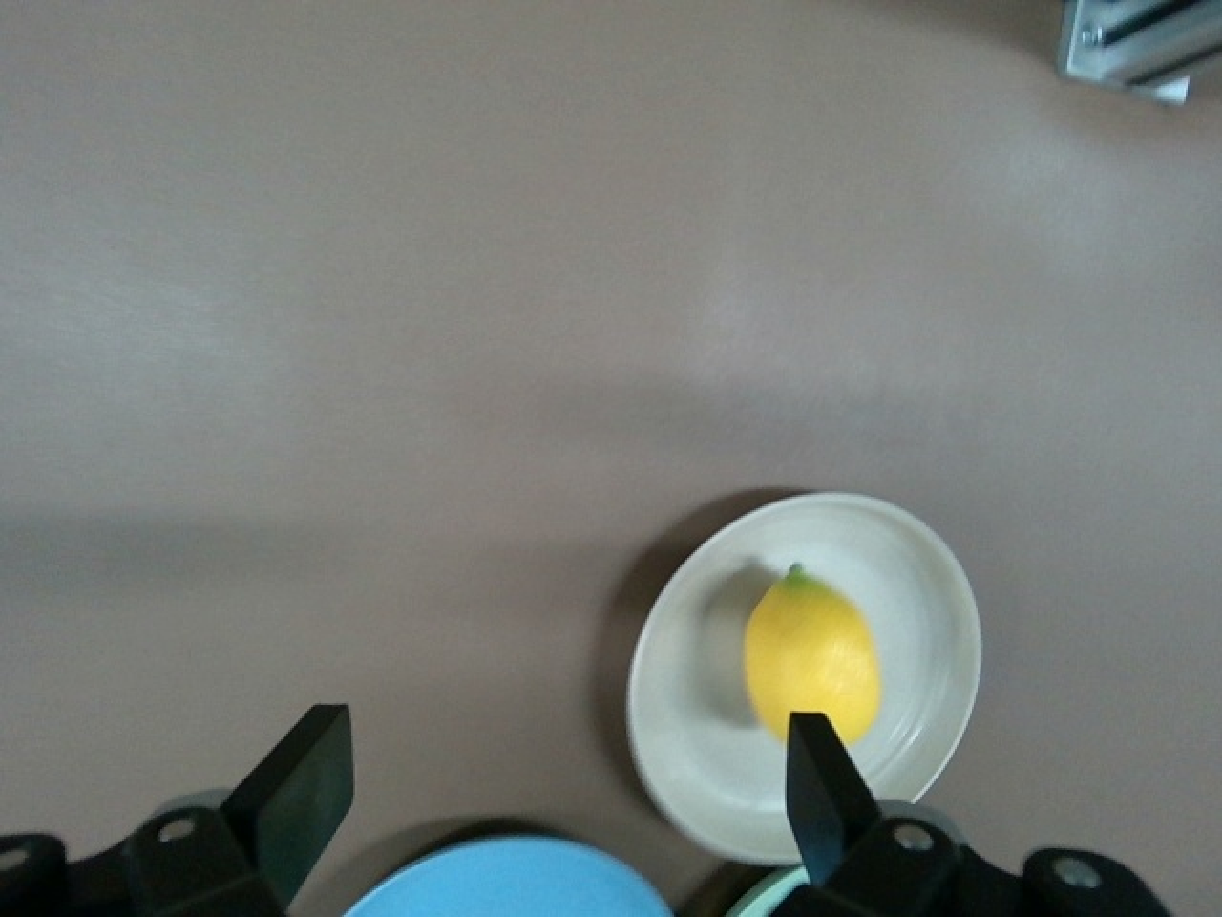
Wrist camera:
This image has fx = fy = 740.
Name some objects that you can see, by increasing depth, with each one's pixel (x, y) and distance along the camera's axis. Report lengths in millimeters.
- yellow lemon: [808, 648]; 338 mm
- white plate: [699, 749]; 388 mm

